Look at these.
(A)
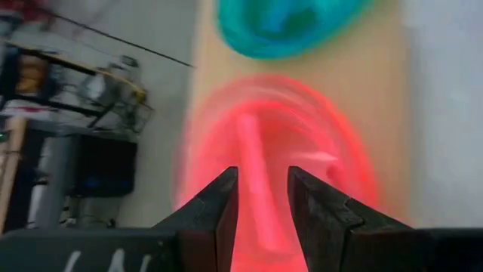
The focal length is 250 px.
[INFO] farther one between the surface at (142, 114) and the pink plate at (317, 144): The surface at (142, 114)
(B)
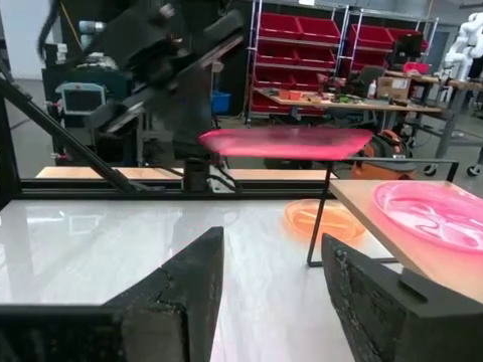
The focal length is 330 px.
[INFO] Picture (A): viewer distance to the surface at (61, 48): 3.36 m
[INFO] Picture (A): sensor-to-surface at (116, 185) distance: 2.01 m
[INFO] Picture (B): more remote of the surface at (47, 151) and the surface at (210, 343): The surface at (47, 151)
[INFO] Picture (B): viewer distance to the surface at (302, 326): 0.39 m
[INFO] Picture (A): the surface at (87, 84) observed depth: 2.43 m
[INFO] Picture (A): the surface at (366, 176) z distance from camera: 0.14 m
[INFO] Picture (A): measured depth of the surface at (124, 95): 2.39 m
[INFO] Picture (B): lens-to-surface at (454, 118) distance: 3.18 m
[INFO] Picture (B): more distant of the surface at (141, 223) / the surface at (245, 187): The surface at (245, 187)
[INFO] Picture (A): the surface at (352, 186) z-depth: 0.14 m
